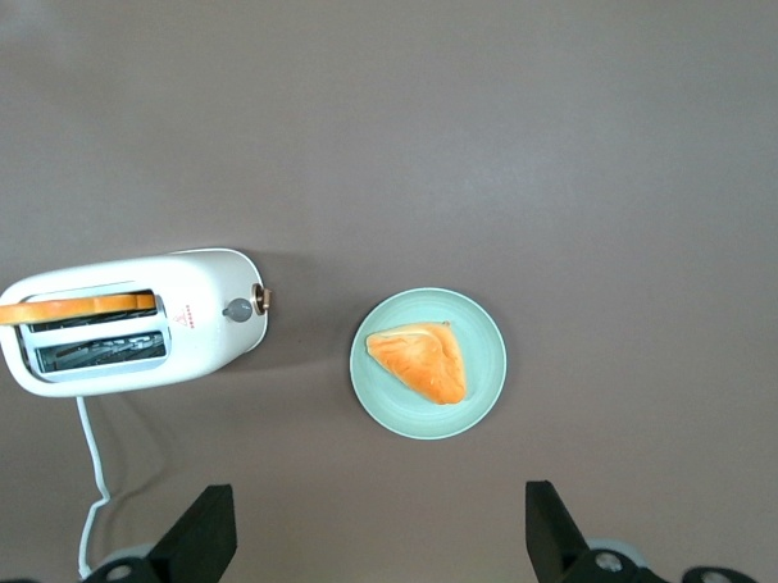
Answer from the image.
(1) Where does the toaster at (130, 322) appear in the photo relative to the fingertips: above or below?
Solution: above
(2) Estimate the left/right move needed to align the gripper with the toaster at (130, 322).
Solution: 0.275 metres left
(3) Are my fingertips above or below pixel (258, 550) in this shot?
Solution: above
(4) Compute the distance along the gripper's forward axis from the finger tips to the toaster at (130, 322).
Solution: 0.333 metres
